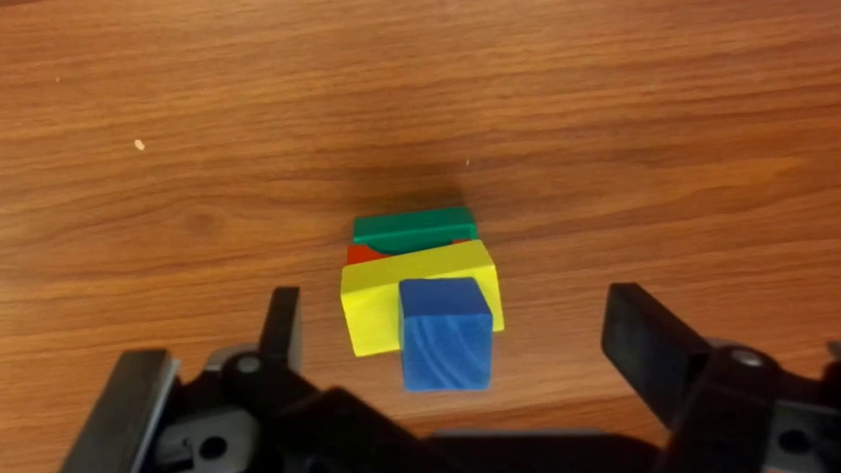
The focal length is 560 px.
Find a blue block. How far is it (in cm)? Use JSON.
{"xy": [446, 342], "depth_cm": 17.7}
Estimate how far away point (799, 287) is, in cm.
30.0
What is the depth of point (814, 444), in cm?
11.3
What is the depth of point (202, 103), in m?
0.274
